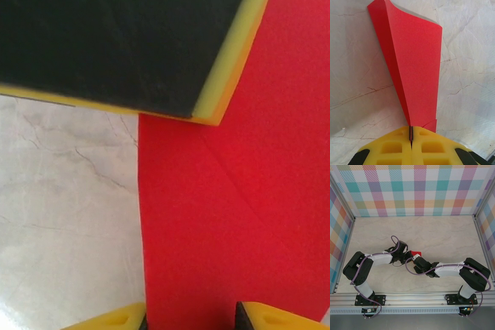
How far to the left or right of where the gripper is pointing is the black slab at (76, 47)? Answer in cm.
Should be 1.3 centimetres to the left.
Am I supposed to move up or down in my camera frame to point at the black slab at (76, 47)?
Up.
